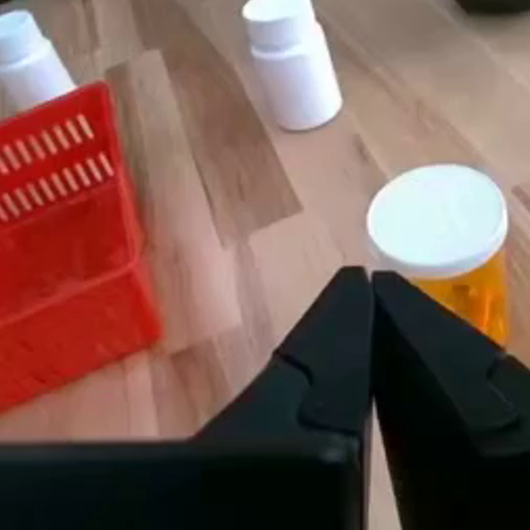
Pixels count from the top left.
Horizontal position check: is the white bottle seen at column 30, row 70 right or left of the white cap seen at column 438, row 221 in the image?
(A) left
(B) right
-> A
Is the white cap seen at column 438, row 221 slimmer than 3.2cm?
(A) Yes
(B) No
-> B
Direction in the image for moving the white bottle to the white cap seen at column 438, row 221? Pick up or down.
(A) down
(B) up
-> A
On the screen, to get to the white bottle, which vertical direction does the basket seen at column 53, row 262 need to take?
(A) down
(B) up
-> B
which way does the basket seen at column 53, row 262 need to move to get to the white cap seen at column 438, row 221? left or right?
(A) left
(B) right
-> B
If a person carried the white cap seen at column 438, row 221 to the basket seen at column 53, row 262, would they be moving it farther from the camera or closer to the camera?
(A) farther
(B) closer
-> A
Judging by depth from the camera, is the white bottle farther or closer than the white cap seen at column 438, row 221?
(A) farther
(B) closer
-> A
